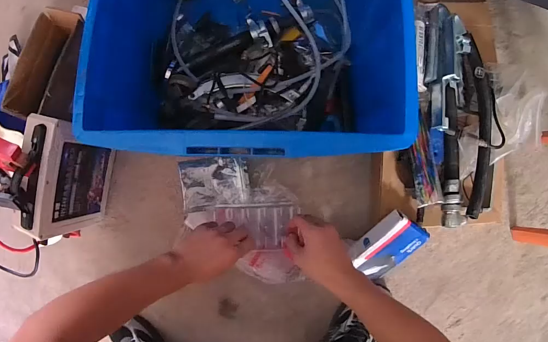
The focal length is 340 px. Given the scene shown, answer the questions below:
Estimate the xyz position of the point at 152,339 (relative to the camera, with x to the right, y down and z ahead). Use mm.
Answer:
(-253, 366, 627)

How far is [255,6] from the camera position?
0.65 m

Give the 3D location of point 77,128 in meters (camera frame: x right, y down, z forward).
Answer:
(-0.241, -0.048, 0.364)

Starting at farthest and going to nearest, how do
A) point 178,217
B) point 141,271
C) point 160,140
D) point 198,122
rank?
point 178,217 > point 198,122 > point 141,271 > point 160,140

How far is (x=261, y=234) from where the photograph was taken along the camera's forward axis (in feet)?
2.07

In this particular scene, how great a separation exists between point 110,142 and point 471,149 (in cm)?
65.2

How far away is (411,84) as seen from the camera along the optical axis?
0.36 metres

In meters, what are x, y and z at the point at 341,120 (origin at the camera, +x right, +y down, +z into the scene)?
(0.123, -0.091, 0.606)

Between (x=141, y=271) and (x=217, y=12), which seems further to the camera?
(x=217, y=12)

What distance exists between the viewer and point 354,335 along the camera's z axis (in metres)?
0.59

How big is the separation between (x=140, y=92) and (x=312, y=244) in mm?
374

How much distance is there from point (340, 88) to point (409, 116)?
0.888ft

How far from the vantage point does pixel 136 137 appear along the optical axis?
36.2cm

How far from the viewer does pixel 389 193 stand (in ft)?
2.05

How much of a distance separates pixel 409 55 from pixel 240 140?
225 mm

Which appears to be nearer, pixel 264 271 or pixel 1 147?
pixel 1 147

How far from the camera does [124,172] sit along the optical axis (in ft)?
2.19

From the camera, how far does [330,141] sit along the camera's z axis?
37.5 centimetres

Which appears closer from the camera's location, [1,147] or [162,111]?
[1,147]

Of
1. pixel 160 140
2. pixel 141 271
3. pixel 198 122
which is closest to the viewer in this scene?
pixel 160 140

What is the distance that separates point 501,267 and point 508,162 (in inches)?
10.50

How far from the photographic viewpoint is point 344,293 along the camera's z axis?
485mm

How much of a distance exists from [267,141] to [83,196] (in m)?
0.41
